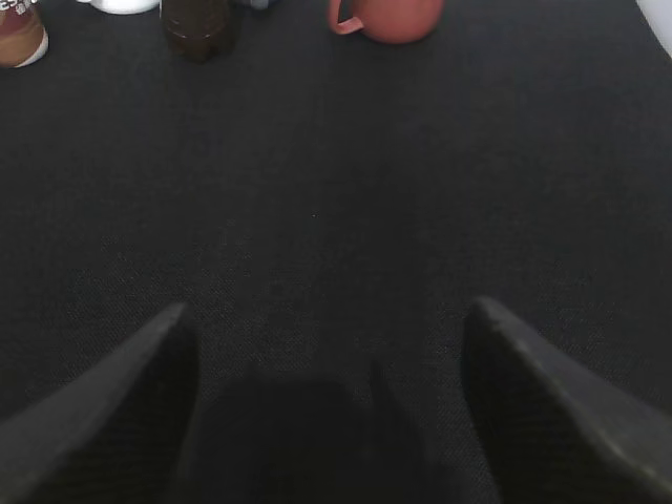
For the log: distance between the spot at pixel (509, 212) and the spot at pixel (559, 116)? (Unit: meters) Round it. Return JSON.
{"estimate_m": 0.10}
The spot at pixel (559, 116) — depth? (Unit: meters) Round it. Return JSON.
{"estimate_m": 0.37}
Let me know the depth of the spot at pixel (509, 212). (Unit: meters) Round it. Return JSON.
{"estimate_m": 0.31}
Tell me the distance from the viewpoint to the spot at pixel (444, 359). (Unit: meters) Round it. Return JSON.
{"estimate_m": 0.26}
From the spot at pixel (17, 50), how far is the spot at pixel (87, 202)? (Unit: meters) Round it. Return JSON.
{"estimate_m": 0.13}
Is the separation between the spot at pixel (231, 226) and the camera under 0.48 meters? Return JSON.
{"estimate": true}
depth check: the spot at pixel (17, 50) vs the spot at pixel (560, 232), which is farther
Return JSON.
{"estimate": "spot at pixel (17, 50)"}
